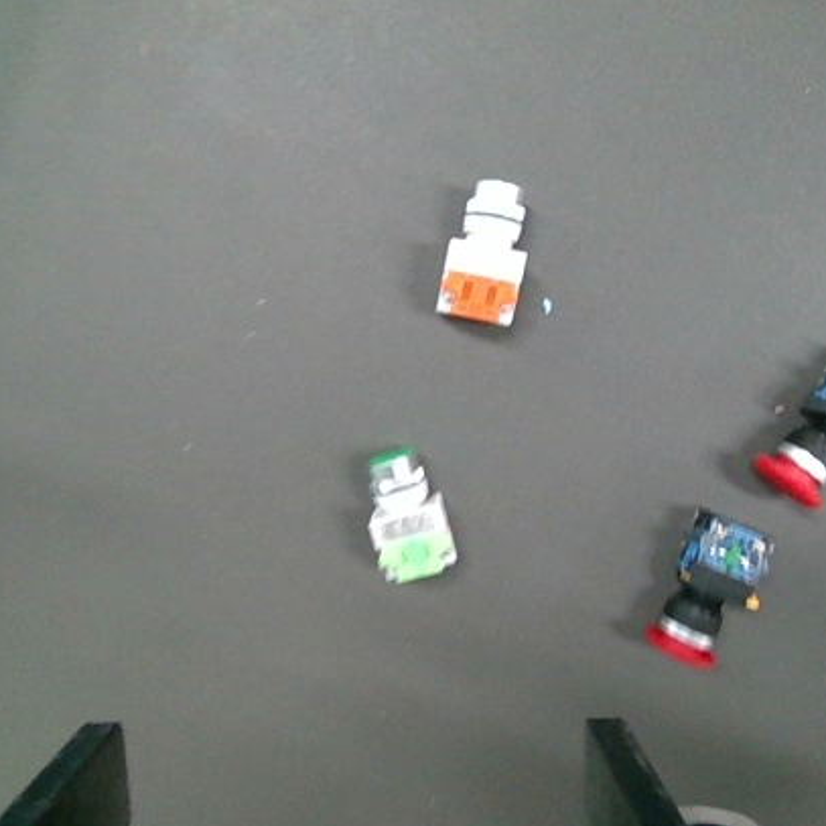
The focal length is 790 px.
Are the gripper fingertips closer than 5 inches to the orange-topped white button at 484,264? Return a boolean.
False
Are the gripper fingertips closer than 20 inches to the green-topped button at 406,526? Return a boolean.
True
